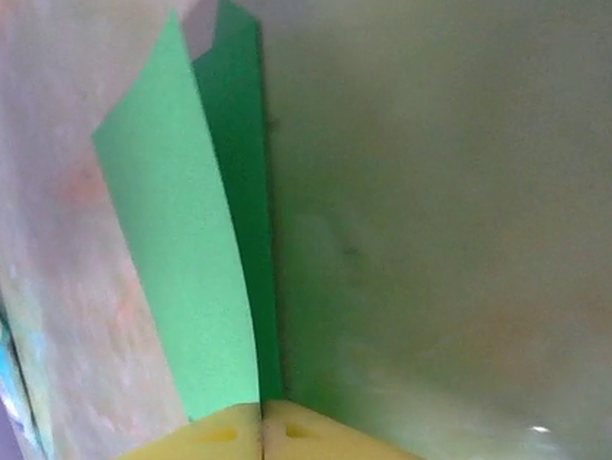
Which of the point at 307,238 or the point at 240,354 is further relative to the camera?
the point at 240,354

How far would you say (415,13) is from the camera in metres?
0.079

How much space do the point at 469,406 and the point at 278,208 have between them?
2.00 inches

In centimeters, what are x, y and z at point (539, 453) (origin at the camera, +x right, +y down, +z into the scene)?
(3.5, 3.3, 9.0)

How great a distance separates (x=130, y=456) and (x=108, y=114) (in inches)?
4.52

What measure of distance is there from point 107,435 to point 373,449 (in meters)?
0.248

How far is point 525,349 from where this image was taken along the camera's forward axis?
85 mm

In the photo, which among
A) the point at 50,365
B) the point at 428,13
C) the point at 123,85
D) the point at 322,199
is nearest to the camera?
the point at 428,13

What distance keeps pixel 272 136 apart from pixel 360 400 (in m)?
0.056

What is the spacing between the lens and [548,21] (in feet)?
0.221

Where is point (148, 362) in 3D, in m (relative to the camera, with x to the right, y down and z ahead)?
(-0.058, 0.048, 0.205)

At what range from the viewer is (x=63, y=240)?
236mm

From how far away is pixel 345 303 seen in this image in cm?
11.1

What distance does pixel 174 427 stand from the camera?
0.206 metres

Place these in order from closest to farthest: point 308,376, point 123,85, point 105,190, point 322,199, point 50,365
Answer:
point 322,199 < point 308,376 < point 123,85 < point 105,190 < point 50,365

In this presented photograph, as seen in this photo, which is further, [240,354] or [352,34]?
[240,354]

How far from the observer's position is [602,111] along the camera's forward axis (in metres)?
0.067

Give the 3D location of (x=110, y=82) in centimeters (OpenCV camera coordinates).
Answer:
(-5.5, -4.2, 15.5)

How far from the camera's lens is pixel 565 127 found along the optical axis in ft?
0.231

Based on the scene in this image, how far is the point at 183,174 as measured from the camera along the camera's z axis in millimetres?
137

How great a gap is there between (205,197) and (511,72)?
0.078 meters

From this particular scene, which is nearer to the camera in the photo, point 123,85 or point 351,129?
point 351,129
